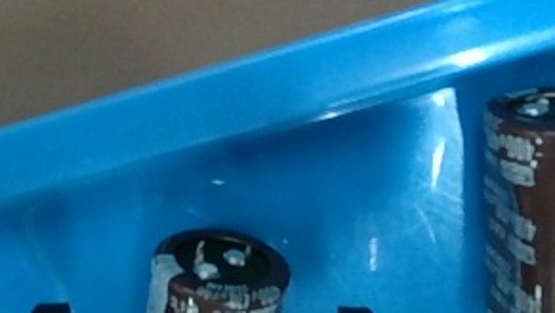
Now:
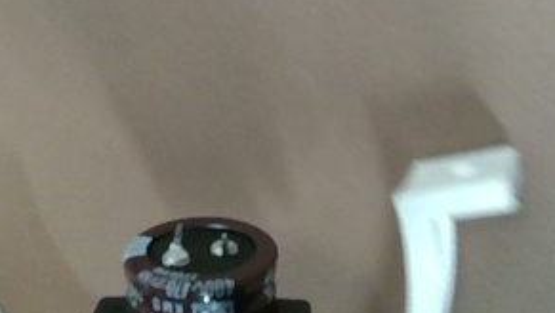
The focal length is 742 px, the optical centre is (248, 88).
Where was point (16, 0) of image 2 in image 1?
out of view
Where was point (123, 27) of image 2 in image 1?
out of view
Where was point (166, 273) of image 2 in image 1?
moved
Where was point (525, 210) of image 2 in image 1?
out of view
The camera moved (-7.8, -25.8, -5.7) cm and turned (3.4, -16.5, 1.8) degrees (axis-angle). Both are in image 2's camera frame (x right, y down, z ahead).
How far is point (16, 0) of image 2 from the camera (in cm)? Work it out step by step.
Same point in image 1: out of view, so can't triangulate
Estimated depth: about 22.0 cm
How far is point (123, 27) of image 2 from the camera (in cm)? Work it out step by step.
Same point in image 1: out of view, so can't triangulate
Estimated depth: about 21.0 cm
